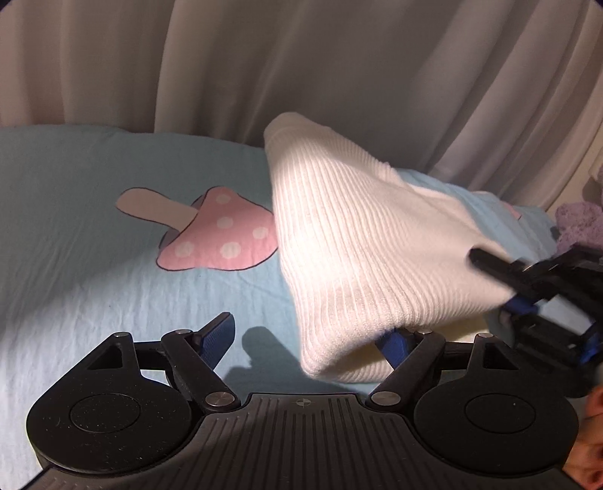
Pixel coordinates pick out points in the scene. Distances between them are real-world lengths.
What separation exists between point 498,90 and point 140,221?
556 millimetres

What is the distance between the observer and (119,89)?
0.294 metres

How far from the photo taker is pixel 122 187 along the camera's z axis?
230 mm

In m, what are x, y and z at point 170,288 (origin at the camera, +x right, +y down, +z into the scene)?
(-0.092, 0.025, 0.179)

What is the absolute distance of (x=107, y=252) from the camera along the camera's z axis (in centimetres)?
18.2

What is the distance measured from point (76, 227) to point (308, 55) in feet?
1.135

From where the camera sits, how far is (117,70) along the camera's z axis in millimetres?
269

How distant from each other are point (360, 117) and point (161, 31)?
0.324 meters

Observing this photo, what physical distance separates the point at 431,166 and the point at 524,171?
0.911 ft

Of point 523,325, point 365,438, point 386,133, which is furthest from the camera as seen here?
point 386,133

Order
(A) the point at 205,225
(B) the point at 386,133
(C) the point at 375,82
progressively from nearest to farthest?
(A) the point at 205,225
(C) the point at 375,82
(B) the point at 386,133

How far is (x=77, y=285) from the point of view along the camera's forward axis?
0.154m

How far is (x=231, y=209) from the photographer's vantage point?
0.801ft

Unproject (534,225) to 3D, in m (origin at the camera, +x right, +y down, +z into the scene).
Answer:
(0.467, -0.053, 0.440)

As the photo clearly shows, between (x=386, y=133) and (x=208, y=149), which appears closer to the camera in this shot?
(x=208, y=149)

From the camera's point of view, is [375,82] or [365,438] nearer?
[365,438]

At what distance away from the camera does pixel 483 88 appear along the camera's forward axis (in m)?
0.360

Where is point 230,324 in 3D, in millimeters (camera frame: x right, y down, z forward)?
(-35, 34, 127)

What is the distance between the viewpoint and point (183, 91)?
0.326 m

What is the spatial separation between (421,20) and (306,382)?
17.76 inches

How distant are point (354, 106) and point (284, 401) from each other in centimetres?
43.0

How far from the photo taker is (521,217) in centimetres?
43.8

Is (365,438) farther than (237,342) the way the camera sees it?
No
